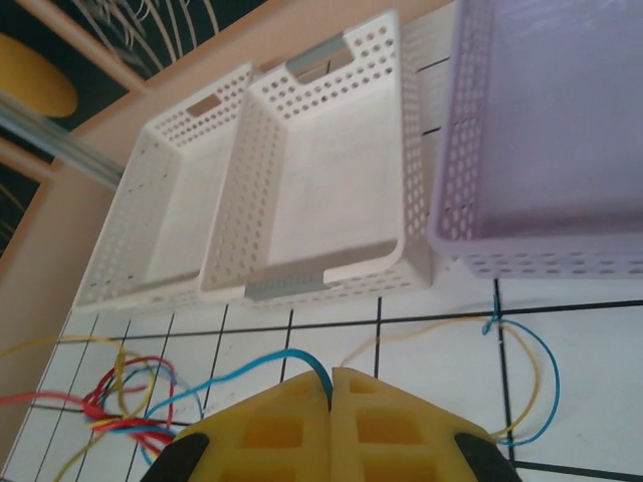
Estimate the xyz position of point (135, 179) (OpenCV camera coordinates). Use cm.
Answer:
(-29.4, -10.4, 62.4)

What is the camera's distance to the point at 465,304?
1.025 ft

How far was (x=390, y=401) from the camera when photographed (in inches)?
2.91

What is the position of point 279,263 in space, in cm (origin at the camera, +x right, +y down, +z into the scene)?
(-4.6, 2.0, 44.4)

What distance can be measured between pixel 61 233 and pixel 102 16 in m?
0.42

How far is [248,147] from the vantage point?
0.47 meters

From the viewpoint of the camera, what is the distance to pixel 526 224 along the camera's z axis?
12.20 inches

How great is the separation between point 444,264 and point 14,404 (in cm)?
74.0

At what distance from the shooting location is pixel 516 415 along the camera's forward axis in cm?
26.1

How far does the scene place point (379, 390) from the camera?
7.9 centimetres

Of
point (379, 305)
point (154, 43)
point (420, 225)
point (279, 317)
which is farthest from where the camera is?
point (154, 43)

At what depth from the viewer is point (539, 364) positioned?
10.49 inches

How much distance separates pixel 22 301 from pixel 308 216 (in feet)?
1.94

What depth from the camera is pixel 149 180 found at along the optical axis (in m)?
0.65

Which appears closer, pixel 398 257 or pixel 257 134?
pixel 398 257

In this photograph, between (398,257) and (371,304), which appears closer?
(398,257)

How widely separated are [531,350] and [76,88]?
31.15 inches
